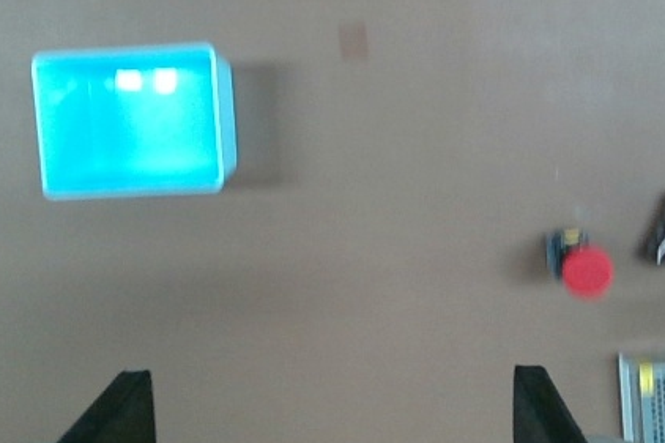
camera-to-red button seen at [588, 264] distance: 0.466 m
required jaw opening for the red button seen at [588, 264]: 0.037 m
